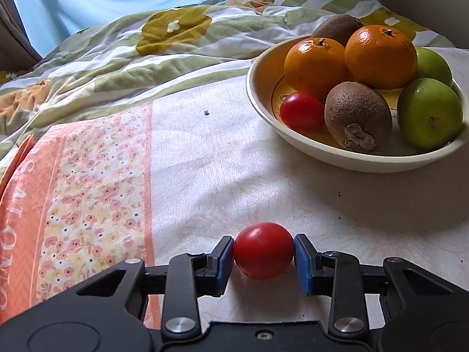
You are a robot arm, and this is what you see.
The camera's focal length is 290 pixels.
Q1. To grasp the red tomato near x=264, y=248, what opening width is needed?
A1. 3.1 cm

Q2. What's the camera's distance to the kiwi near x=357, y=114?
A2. 17.8 cm

